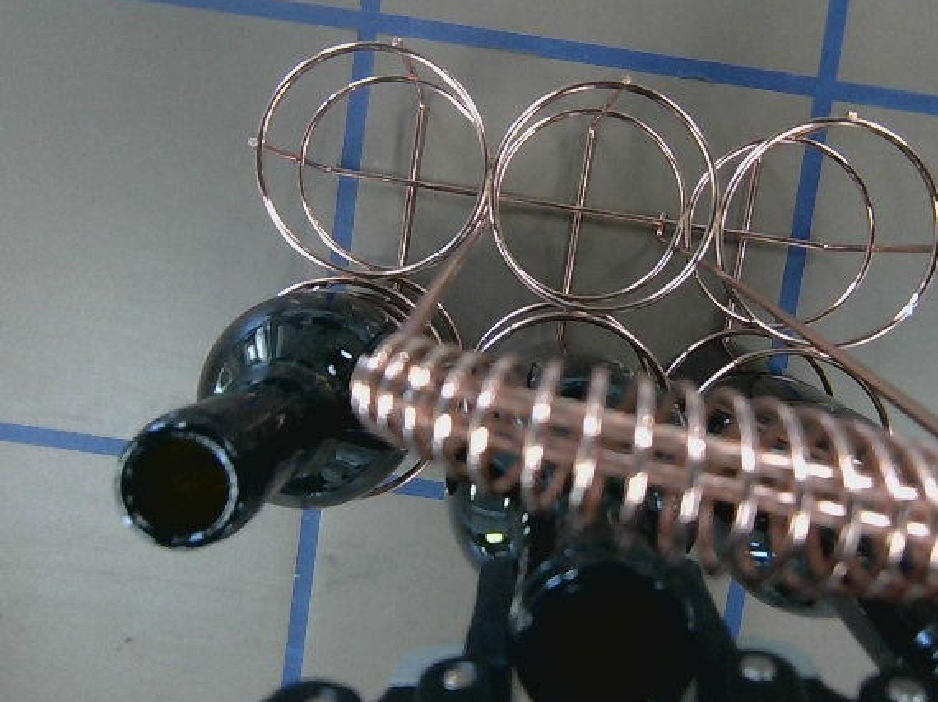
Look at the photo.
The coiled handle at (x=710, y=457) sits 9.3 cm from the gripper's fingertips.
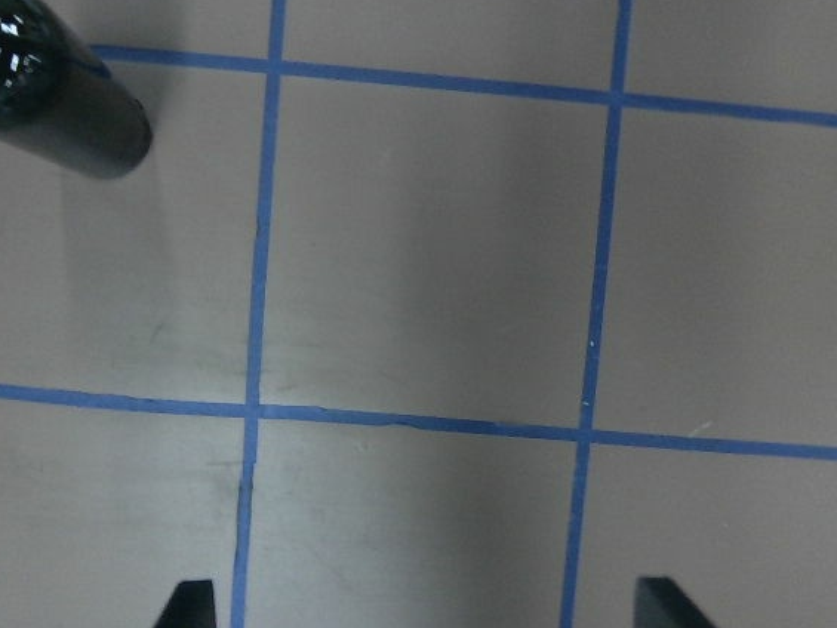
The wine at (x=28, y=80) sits 29.2 cm from the gripper's fingertips.
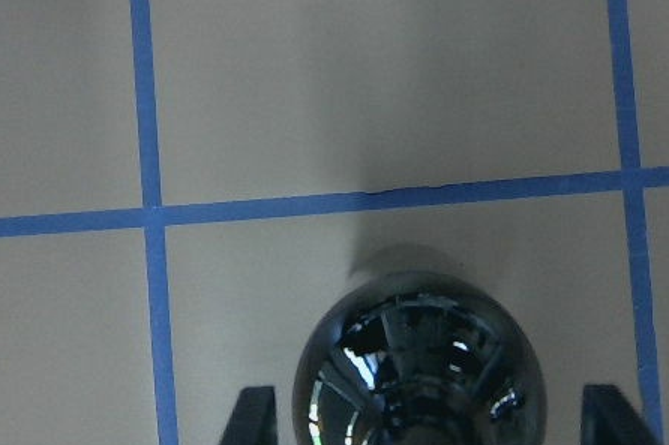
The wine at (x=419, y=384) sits 2.6 cm from the gripper's fingertips.
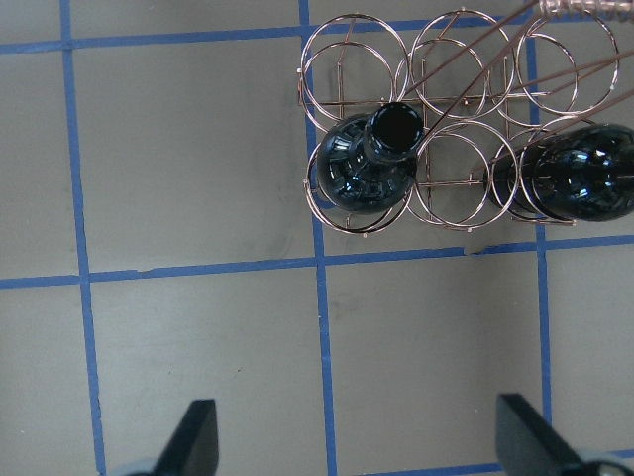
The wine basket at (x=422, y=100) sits 35.1 cm from the gripper's fingertips.
